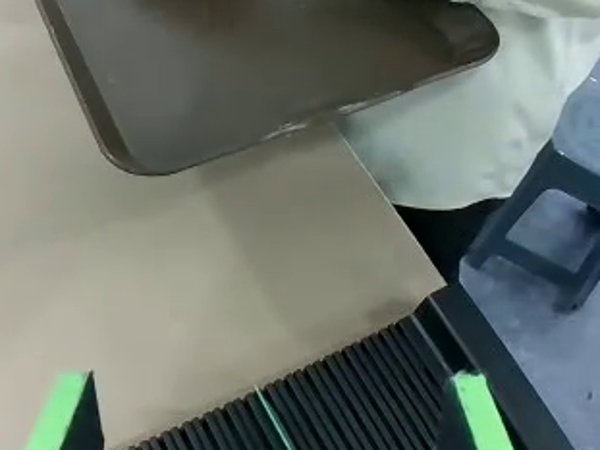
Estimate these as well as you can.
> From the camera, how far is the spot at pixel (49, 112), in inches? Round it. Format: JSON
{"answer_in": 24}
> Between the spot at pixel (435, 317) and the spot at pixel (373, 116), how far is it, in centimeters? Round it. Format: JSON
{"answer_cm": 23}
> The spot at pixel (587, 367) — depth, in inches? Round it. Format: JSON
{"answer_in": 58}
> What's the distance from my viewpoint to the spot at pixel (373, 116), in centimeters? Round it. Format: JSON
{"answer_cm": 65}
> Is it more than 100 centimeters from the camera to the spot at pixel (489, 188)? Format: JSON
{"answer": false}
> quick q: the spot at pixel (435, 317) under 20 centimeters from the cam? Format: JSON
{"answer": false}
